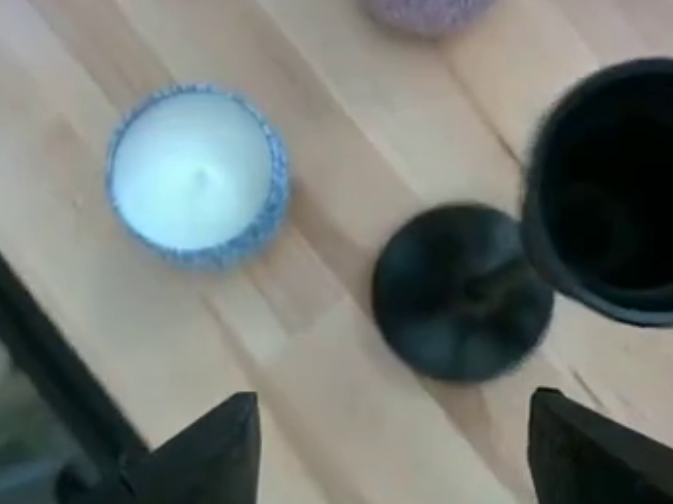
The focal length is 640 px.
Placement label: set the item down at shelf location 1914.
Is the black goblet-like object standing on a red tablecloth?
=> No, the surface beneath it is bare, light-coloured wood.
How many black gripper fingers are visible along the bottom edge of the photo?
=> Two gripper fingers
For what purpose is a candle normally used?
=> A candle is normally burned to provide light or ambience.
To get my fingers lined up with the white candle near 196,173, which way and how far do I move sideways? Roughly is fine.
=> left by 6 cm
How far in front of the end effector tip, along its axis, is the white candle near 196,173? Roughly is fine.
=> 12 cm
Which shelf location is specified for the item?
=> Shelf location 1914
